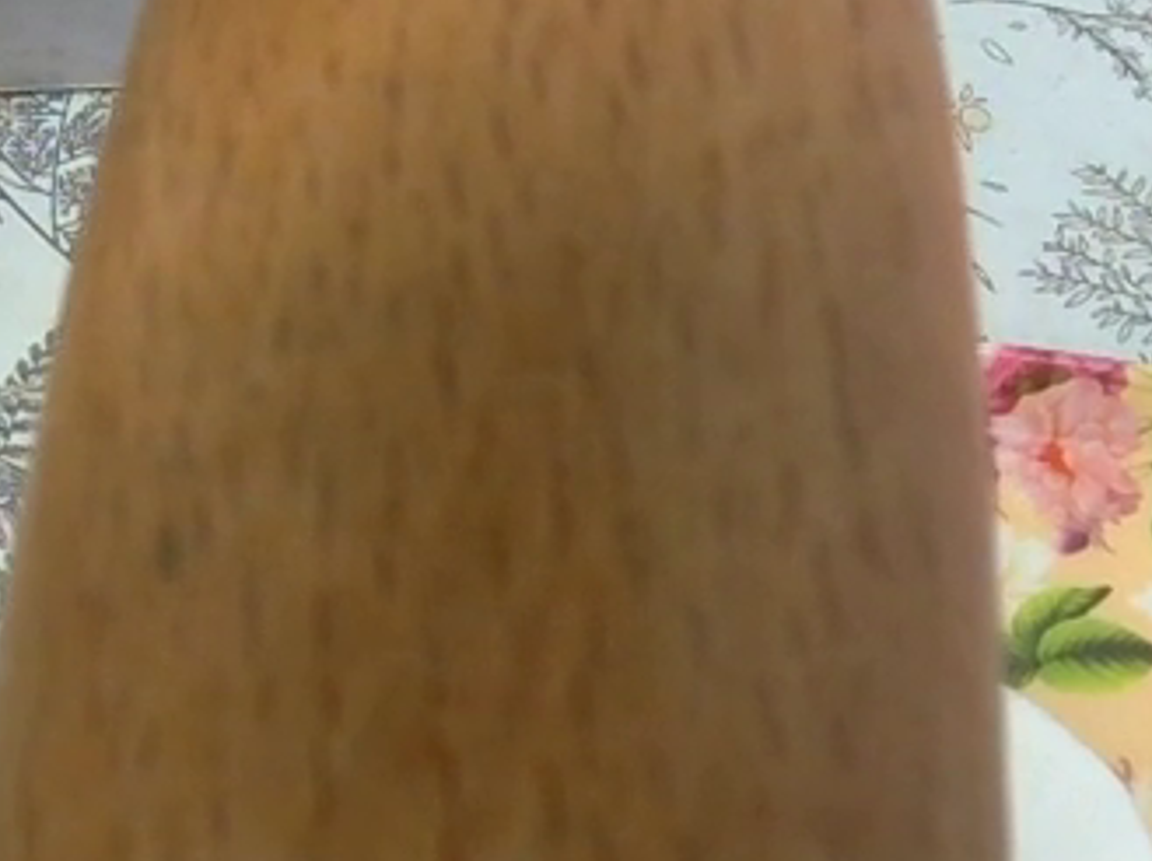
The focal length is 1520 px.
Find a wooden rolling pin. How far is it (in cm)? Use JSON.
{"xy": [484, 831], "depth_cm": 5.6}
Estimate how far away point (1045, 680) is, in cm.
27.4
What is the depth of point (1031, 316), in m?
0.32
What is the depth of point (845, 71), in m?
0.07
